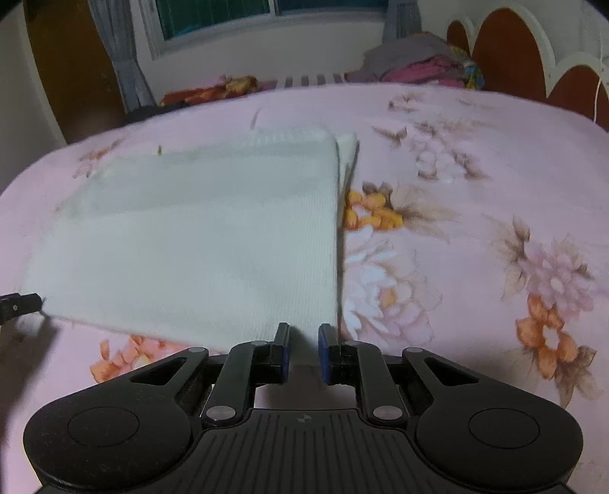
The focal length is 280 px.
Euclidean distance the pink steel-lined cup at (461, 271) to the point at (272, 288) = no pink steel-lined cup in view
bed (x, y) = (475, 160)
